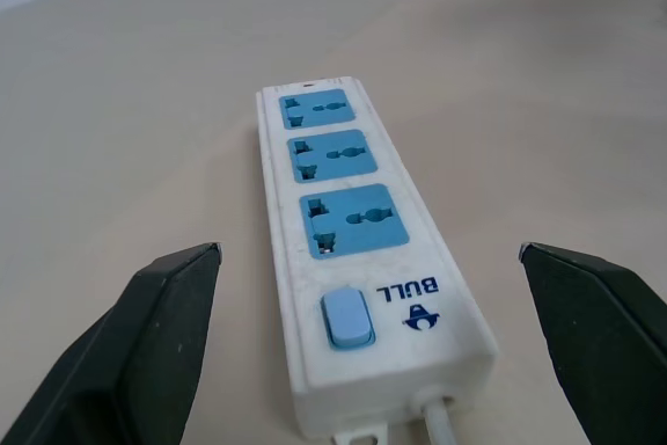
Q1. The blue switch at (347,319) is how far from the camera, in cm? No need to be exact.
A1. The blue switch at (347,319) sits about 12 cm away.

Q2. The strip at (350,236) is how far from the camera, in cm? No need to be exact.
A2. The strip at (350,236) sits about 15 cm away.

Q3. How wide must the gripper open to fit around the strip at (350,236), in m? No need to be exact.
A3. I'd put it at 0.05 m.

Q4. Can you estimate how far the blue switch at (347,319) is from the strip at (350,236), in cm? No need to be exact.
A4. Close to 3 cm.

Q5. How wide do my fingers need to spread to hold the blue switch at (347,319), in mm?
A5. 12 mm or so.

